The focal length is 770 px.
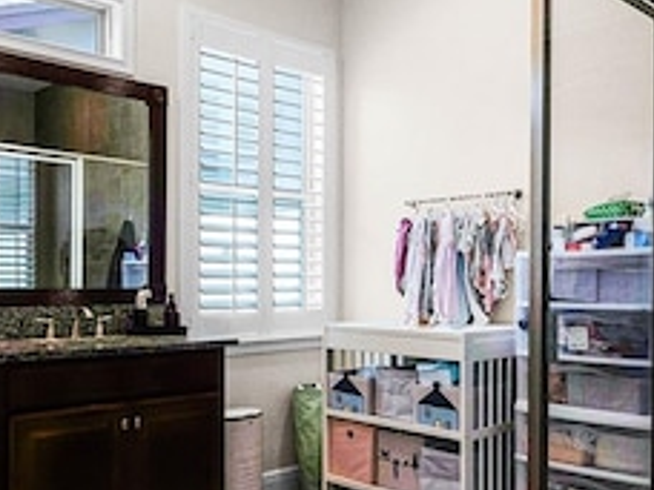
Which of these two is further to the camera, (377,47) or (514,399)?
(377,47)

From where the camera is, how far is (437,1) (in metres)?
4.10

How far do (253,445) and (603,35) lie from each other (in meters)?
2.36

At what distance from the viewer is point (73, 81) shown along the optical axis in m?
3.44

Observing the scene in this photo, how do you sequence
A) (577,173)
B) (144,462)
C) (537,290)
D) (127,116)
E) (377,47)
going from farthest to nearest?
(377,47)
(127,116)
(144,462)
(577,173)
(537,290)

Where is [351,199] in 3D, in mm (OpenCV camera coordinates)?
(141, -257, 4531)

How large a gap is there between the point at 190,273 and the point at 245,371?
0.60 metres

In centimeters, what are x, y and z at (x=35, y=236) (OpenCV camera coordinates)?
(-127, -3, 332)

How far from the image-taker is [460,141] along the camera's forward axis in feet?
13.0

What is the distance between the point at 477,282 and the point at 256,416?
4.11ft

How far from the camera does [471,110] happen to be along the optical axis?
393cm

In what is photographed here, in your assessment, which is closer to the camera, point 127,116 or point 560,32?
point 560,32

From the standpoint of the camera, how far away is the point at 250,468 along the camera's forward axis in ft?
11.9

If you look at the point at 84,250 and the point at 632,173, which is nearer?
the point at 632,173

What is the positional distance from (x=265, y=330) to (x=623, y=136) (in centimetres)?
218

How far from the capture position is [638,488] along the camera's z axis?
257cm

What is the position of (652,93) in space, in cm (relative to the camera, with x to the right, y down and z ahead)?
(113, -52, 269)

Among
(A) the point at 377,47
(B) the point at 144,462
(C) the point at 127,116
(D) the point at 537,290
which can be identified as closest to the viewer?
(D) the point at 537,290

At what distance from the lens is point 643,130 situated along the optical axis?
268cm

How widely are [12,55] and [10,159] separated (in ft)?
1.44

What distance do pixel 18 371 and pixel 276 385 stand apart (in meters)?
1.75

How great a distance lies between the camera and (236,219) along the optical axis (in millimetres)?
4086

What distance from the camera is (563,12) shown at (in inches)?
85.2
